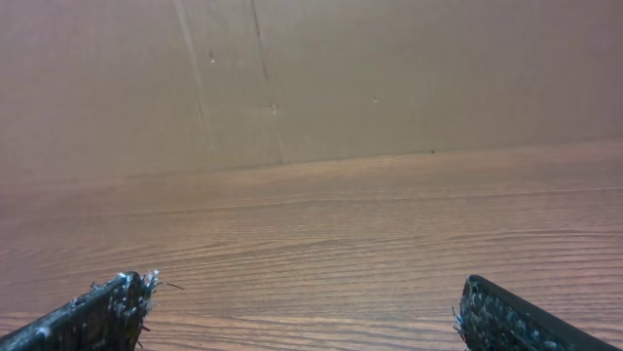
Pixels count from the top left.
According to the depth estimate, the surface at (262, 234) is 44.5 centimetres from the camera.
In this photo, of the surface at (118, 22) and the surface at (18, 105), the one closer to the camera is the surface at (118, 22).
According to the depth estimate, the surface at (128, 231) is 50.6 centimetres from the camera.
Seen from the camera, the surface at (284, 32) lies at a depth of 55.4 centimetres.
